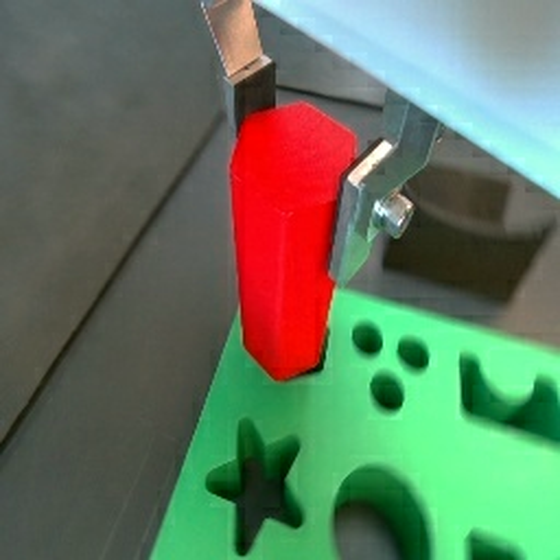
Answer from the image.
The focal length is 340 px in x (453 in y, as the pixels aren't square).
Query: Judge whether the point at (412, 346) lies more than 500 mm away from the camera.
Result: No
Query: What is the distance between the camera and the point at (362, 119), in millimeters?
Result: 488 mm
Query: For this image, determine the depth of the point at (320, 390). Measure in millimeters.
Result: 219 mm
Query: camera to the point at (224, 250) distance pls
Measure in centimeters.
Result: 35.3 cm
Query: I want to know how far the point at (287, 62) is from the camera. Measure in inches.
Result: 22.7 in
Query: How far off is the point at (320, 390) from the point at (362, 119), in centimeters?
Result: 36.5 cm
